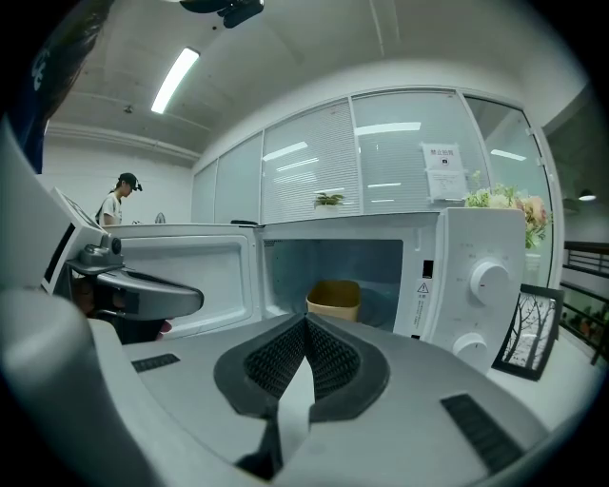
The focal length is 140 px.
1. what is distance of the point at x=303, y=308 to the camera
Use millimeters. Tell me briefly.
The point at x=303, y=308 is at a depth of 332 mm.
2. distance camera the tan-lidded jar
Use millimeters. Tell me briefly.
This photo doesn't show any tan-lidded jar.
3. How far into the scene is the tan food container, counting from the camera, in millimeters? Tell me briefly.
The tan food container lies at roughly 375 mm from the camera.
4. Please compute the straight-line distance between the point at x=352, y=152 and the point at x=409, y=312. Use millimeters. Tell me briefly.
The point at x=352, y=152 and the point at x=409, y=312 sit about 1289 mm from each other.
